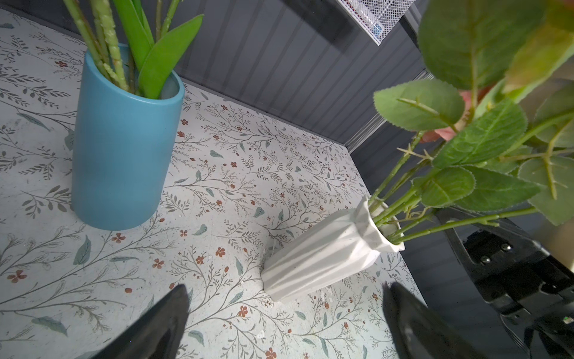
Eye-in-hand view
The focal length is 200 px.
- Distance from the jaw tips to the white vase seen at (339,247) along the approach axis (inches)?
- approx. 5.0 in
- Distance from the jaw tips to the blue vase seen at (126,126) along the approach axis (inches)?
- approx. 4.5 in
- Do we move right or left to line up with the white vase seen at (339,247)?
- right
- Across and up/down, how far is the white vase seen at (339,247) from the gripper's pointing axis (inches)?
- right by 2.7 in / down by 3.7 in
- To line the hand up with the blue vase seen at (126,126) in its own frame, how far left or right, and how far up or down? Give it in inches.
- left by 5.4 in / up by 1.9 in
